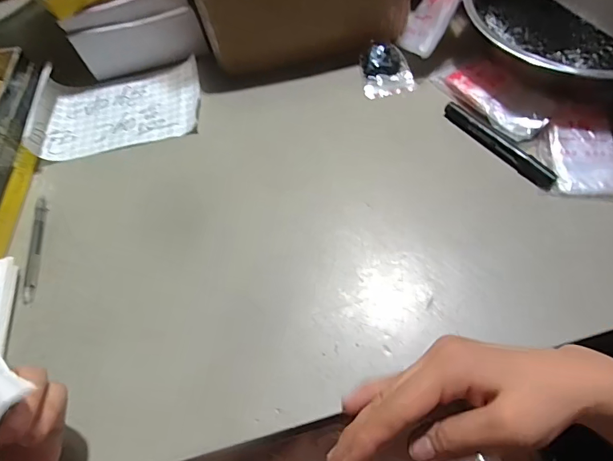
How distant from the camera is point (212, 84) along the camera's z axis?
0.511 meters

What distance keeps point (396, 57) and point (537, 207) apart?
0.245 metres

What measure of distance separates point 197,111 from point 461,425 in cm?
41.7

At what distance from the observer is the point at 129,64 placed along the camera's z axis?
21.07 inches

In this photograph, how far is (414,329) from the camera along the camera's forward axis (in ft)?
1.110

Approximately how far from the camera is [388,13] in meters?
0.496

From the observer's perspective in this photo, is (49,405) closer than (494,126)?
Yes

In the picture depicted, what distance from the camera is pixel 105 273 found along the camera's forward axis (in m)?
0.415

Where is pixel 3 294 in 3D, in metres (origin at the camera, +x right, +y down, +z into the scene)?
(-0.271, 0.057, 0.383)

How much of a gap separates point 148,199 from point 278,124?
167mm

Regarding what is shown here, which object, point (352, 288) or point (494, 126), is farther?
point (494, 126)

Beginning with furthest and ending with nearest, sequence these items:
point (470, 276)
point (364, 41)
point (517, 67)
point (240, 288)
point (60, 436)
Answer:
point (364, 41) → point (517, 67) → point (240, 288) → point (470, 276) → point (60, 436)

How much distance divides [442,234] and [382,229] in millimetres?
55

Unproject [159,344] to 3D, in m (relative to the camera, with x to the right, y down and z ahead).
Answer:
(-0.131, 0.101, 0.380)

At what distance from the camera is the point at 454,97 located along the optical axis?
456mm

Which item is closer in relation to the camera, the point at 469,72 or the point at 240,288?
the point at 240,288

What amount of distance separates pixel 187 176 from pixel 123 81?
0.195 metres

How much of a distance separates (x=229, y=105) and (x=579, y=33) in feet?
1.423

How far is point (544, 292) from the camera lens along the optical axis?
0.344 meters

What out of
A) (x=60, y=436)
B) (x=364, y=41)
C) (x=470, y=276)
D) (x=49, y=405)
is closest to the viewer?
(x=49, y=405)

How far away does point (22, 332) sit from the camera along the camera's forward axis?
0.381m

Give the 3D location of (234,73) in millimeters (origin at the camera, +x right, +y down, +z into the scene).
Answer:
(-90, -197, 517)

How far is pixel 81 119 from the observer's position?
1.681ft
